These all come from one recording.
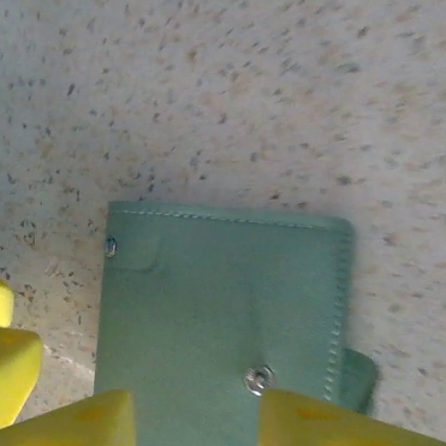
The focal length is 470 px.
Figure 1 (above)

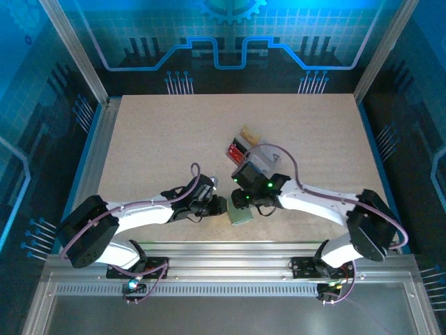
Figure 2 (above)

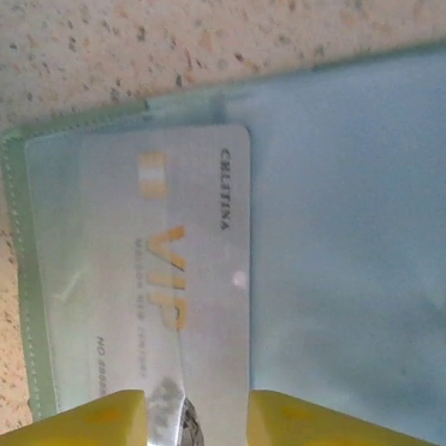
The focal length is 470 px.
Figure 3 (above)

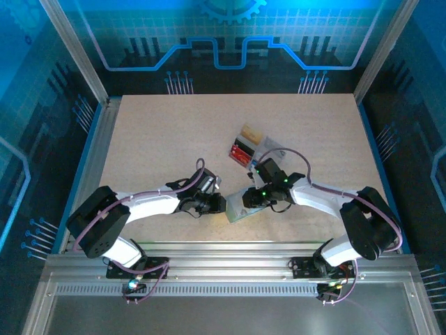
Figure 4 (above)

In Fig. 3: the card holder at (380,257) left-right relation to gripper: Right.
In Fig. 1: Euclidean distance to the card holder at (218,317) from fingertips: 6.6cm.
